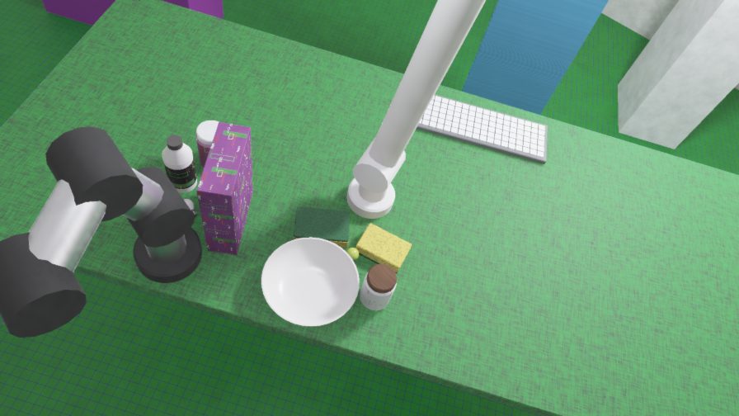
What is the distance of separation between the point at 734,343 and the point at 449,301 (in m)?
0.640

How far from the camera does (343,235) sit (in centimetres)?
113.8

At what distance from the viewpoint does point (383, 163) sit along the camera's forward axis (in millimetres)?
1080

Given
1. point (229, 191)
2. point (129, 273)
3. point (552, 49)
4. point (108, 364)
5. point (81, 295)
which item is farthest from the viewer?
point (552, 49)

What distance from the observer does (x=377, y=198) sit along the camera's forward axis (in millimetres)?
1186

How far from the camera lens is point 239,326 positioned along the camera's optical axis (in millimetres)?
1909

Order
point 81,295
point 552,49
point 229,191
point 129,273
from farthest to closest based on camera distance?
point 552,49 > point 129,273 > point 229,191 > point 81,295

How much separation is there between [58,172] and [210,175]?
9.72 inches

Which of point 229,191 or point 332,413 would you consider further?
point 332,413

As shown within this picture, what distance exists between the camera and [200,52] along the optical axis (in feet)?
4.655

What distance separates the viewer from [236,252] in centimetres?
110.2

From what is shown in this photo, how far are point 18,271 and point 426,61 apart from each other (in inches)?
25.19

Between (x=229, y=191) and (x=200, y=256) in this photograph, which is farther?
(x=200, y=256)

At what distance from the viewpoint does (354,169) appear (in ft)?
3.649

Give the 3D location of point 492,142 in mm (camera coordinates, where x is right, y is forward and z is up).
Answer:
(314, 1380, 167)

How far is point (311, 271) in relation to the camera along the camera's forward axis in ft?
3.663

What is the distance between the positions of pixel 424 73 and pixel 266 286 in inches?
19.72

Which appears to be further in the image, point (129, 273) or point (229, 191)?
point (129, 273)

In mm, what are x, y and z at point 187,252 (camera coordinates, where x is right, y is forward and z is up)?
(-356, 1063, -86)

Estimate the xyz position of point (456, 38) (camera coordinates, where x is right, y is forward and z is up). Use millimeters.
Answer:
(129, 803, 251)

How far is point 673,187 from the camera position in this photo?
1415 mm

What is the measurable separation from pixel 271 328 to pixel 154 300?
3.404 ft

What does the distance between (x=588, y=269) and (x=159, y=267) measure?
3.016ft
